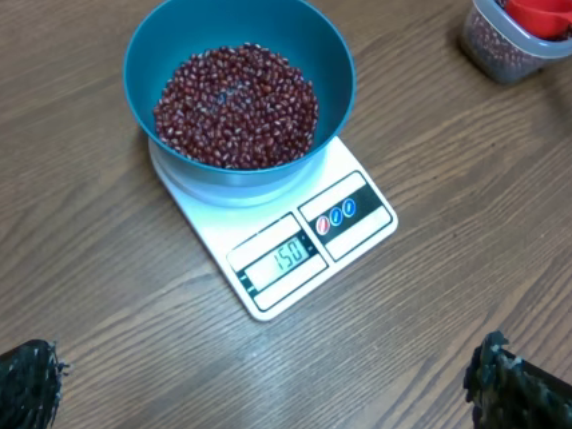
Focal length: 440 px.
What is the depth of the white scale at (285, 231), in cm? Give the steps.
True span ≈ 15.0 cm
Edges: (200, 237), (341, 143)
Span in the image = √((341 - 200)² + (237 - 143)²) = 169 px
Depth = focal length · true span / span in the image = 440 · 15.0 / 169 = 39.1 cm
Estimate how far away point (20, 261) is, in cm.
34.7
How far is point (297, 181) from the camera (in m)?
0.360
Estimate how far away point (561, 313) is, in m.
0.376
